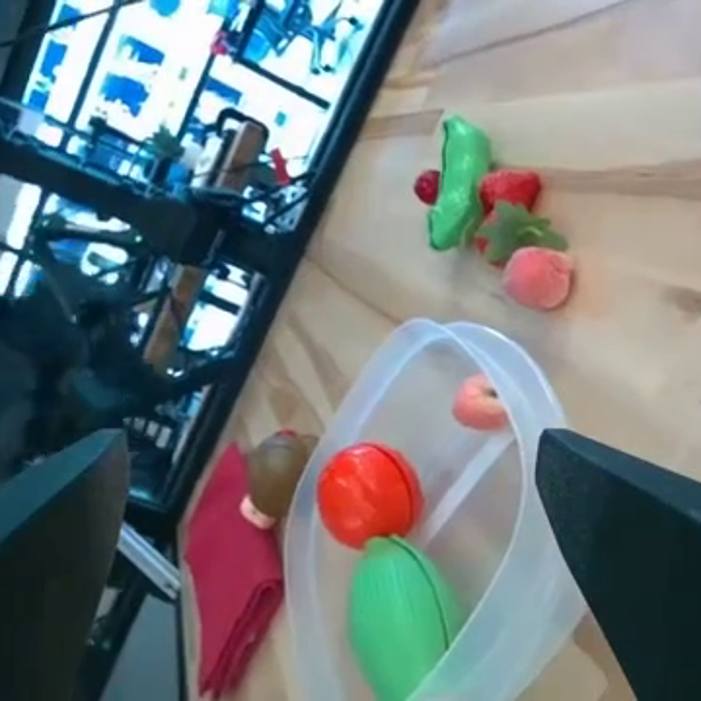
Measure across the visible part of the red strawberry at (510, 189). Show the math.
Actual span ≈ 3.2 cm
Edge pixels: (479, 193), (539, 187)
Apparent span = sqrt((539 - 479)^2 + (193 - 187)^2) = 60 px
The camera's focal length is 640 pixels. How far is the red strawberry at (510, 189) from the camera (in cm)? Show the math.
Depth = focal length * actual span / apparent span = 640 * 3.2 / 60 = 34.1 cm
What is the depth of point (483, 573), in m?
0.279
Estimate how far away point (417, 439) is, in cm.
34.0
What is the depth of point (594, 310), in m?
0.282
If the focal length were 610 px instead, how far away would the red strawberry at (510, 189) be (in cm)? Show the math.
Depth = focal length * actual span / apparent span = 610 * 3.2 / 60 = 32.5 cm
